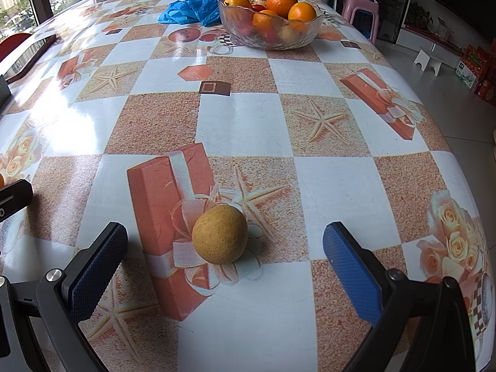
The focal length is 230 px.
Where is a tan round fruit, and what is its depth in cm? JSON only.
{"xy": [220, 231], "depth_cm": 9.3}
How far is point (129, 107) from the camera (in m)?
0.177
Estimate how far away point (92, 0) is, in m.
0.847
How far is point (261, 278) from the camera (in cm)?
10.0
